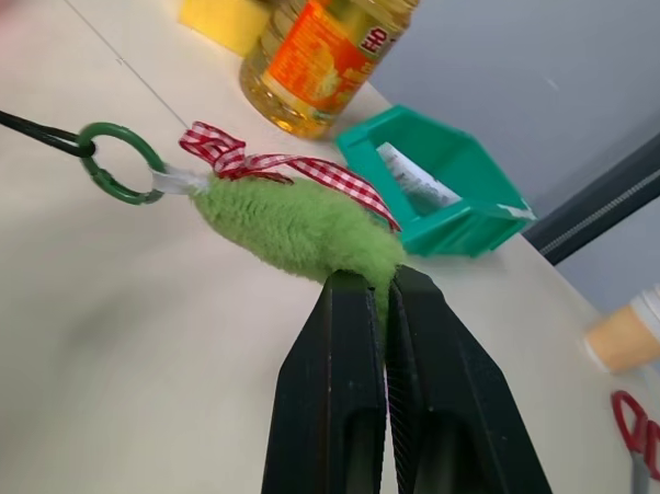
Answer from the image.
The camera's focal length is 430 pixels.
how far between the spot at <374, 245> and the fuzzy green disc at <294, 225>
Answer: Roughly 2.0cm
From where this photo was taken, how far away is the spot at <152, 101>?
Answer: Roughly 30.3cm
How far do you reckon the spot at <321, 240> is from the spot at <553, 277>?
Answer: Roughly 56.4cm
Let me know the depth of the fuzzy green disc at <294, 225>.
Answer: Roughly 9.9cm
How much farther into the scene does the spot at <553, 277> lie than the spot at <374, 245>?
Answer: Roughly 48.4cm
